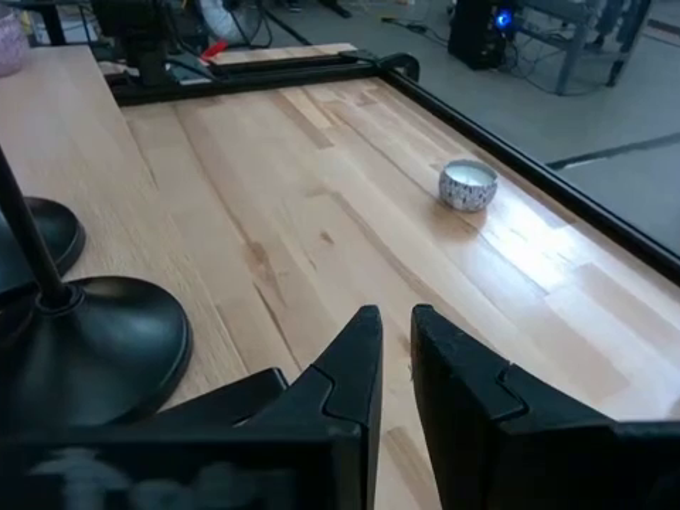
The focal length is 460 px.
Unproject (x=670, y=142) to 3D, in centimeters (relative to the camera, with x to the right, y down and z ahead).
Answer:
(201.7, -68.7, 269.8)

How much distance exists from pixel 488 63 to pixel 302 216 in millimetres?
3403

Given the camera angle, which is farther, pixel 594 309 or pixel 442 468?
pixel 594 309

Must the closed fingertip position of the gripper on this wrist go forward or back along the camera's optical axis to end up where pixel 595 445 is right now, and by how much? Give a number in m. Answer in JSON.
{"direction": "back", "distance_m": 0.072}

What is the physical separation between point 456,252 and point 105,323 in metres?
0.355

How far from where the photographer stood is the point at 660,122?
112.87 inches

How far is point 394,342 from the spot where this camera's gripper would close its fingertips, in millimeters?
255

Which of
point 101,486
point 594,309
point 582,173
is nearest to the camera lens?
point 101,486

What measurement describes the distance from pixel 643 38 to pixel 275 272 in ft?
17.570

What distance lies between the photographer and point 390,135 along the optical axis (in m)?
0.625

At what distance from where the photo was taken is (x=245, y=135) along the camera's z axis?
0.598m

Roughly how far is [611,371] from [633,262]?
0.157 metres

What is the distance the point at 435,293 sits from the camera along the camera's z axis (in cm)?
40.0

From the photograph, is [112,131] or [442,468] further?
[112,131]

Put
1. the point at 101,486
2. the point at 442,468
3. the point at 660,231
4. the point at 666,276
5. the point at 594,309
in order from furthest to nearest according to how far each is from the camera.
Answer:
the point at 660,231, the point at 666,276, the point at 594,309, the point at 442,468, the point at 101,486

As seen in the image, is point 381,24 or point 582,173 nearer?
point 582,173

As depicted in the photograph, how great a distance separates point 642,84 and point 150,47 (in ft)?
12.788

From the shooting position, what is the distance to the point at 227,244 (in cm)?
43.4

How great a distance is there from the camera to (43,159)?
0.834ft

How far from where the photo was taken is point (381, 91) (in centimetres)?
74.4

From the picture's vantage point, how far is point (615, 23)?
3.387 m

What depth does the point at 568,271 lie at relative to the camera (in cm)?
43.3

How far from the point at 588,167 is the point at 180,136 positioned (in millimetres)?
2382

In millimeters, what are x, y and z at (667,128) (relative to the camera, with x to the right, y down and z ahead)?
(2072, -801, 2795)

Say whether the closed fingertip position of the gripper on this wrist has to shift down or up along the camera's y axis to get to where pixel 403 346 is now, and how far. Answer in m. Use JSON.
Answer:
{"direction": "down", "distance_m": 0.052}

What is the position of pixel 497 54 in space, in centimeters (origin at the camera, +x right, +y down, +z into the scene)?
(117.8, -149.3, 336.8)

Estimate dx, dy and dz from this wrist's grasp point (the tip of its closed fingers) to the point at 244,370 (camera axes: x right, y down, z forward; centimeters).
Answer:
(-4.8, 2.1, 5.0)
